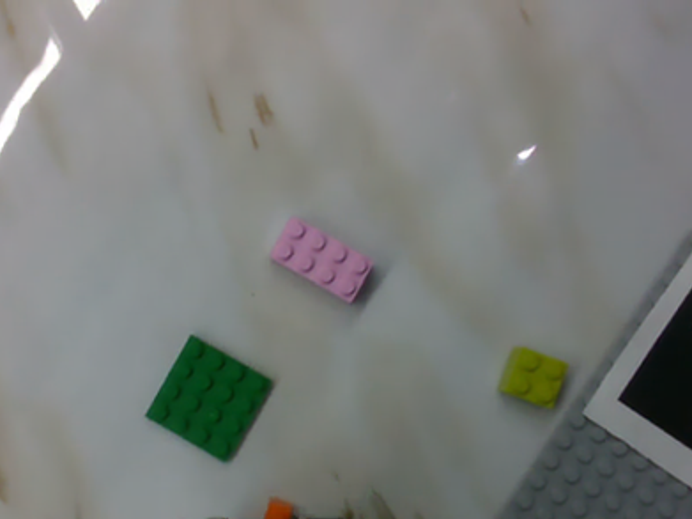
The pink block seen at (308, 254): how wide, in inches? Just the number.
0.6
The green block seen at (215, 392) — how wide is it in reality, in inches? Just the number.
1.2
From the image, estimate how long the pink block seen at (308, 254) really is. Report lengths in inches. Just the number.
1.2
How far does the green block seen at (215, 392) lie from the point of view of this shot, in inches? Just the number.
10.5
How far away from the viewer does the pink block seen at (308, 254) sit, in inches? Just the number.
10.3
